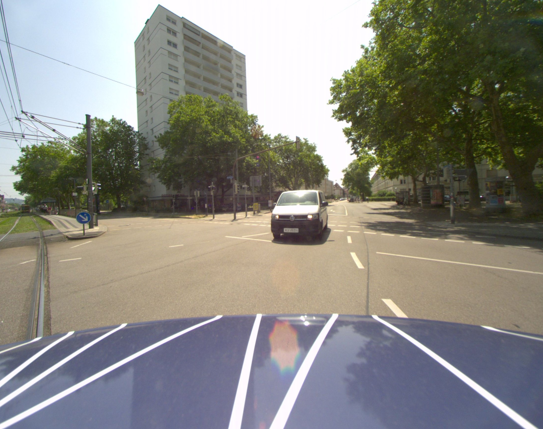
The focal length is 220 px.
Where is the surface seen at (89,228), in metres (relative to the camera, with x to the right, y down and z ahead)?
(-12.46, 0.96, 14.74)

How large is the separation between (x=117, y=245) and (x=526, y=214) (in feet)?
74.3

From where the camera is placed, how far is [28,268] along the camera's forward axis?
6090 mm

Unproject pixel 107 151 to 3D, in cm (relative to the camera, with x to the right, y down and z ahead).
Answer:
(-3456, -1314, 4466)

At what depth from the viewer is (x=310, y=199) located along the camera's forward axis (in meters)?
9.97

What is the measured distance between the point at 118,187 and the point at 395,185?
249ft

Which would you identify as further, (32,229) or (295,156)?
(295,156)

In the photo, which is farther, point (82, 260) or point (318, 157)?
point (318, 157)

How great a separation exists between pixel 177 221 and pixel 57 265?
49.0ft

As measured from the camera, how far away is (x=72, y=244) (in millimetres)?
9602

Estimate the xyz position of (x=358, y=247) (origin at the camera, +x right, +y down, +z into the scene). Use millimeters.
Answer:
(2997, 1112, 8027)

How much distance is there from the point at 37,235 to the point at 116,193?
152 feet

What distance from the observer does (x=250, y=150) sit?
41238 mm

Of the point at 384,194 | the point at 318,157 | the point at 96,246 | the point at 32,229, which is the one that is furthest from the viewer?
the point at 384,194

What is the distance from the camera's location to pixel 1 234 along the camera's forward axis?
13855 mm

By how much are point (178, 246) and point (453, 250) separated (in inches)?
373

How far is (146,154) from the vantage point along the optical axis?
52577 mm

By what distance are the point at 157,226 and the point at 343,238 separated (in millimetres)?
13410

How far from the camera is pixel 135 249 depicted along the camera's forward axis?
836cm

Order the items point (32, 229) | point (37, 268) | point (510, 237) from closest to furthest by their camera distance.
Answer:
1. point (37, 268)
2. point (510, 237)
3. point (32, 229)

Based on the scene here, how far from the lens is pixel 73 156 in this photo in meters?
49.1

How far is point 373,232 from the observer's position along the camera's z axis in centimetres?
1142

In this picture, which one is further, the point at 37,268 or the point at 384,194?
the point at 384,194
